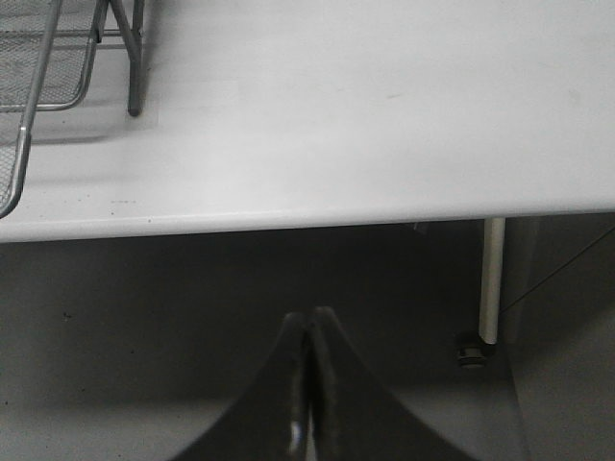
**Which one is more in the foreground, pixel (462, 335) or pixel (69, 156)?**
pixel (69, 156)

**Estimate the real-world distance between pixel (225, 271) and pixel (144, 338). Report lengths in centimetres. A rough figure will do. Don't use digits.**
twenty-three centimetres

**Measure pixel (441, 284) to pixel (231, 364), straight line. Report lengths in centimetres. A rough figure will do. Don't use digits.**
fifty-two centimetres

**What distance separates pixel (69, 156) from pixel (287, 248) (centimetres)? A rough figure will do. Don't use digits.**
seventy-seven centimetres

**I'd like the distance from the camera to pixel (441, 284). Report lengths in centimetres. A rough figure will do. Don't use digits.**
one hundred thirteen centimetres

